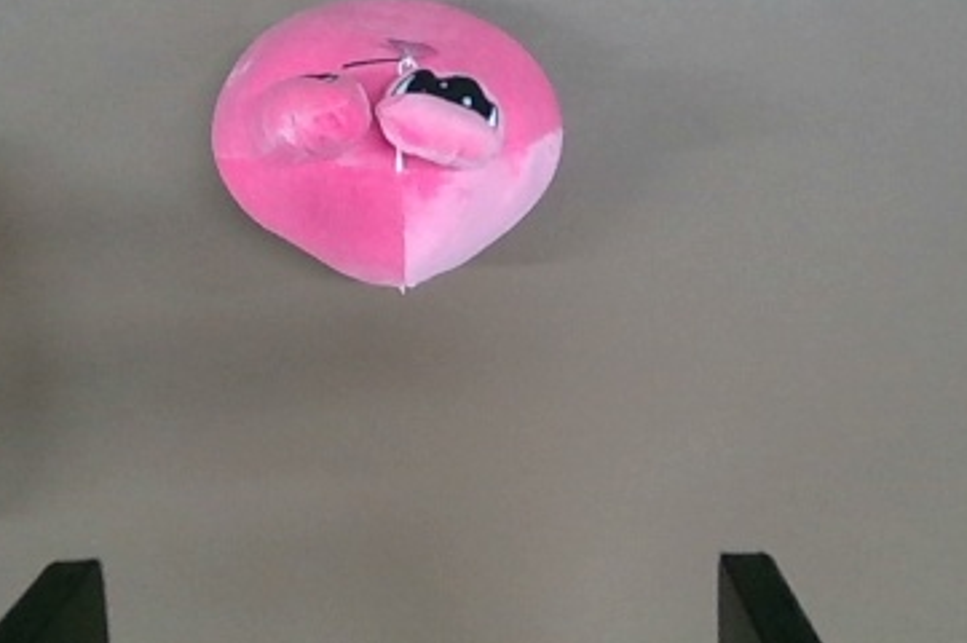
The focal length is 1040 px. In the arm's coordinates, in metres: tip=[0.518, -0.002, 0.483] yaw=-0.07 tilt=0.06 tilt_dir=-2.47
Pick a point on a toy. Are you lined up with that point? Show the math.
Toy: pixel (384, 135)
Spot straight below the gripper: (487, 201)
Gap right in the image ≈ -0.045 m
Gap up in the image ≈ 0.038 m
Image right, in the arm's axes = (cos(yaw), sin(yaw)) = (cos(-0.07), sin(-0.07)) = (0.998, -0.070)
Image up, in the arm's axes = (-sin(yaw), cos(yaw)) = (0.070, 0.998)
Move = gap right × image right + gap up × image up = -0.045 × (0.998, -0.070) + 0.038 × (0.070, 0.998) = (-0.042, 0.041) m
Target = tip + move = (0.518, -0.002) + (-0.042, 0.041) = (0.476, 0.039) m
Distance to move = √((-0.042)² + 0.041²) = 0.059 m
Lined up (within 0.02 m)? 0.059 ≥ 0.02, so no
